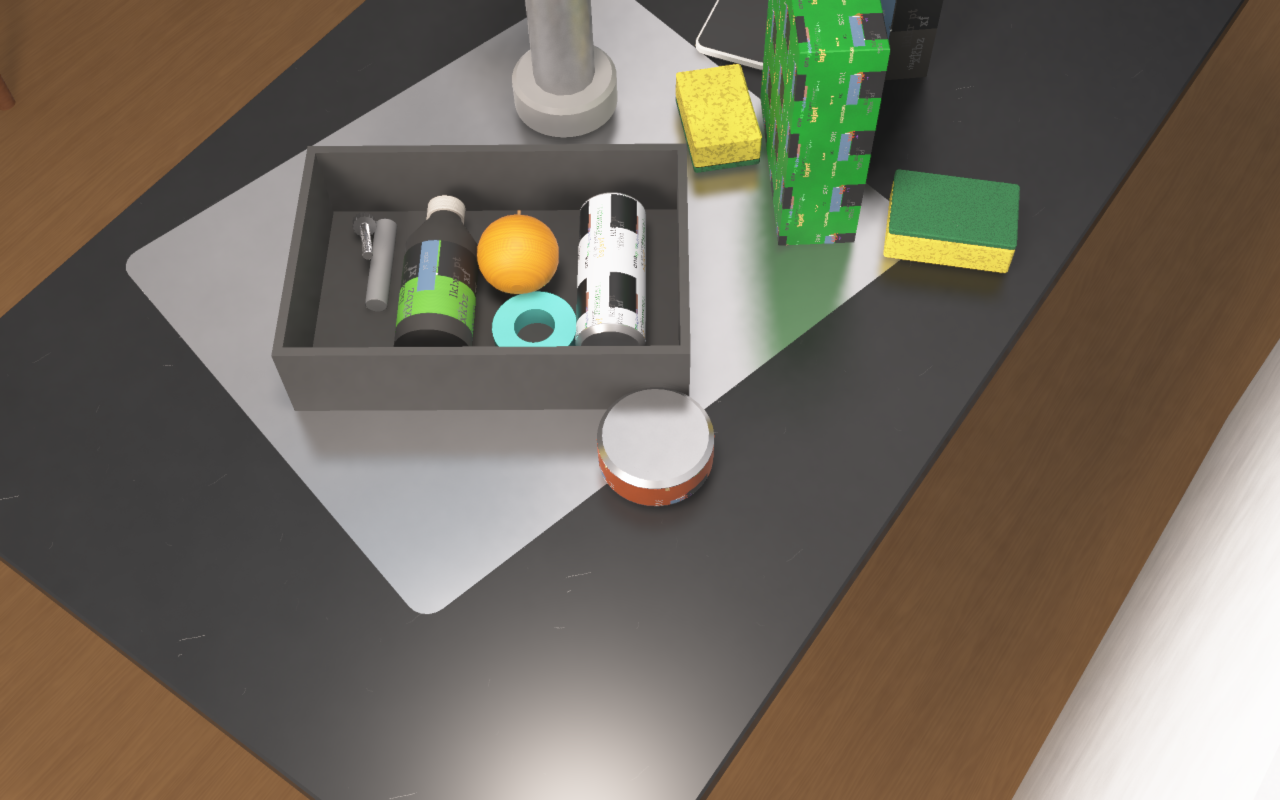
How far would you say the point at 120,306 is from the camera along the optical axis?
1.11 metres

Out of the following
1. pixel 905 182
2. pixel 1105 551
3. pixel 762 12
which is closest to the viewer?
pixel 905 182

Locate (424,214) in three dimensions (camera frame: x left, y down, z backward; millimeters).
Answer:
(179, -154, -1155)

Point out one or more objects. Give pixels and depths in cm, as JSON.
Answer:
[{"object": "box", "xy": [821, 113], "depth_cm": 100.7}]

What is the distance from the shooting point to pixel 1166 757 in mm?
549

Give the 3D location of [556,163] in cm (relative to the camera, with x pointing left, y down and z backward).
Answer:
(6.6, -18.8, -110.7)

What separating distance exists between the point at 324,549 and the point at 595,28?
55.7 cm

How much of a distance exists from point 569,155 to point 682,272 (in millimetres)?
149

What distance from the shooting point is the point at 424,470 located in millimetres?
1029

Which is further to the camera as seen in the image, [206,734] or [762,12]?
[206,734]

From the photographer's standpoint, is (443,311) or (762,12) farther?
(762,12)

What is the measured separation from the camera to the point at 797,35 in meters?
0.96

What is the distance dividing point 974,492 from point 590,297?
0.89 m

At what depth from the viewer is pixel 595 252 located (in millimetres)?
1068

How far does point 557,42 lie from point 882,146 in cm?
29.2

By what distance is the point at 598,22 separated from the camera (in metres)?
1.28

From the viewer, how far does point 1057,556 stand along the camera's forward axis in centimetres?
173.3

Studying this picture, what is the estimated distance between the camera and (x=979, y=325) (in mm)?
1093
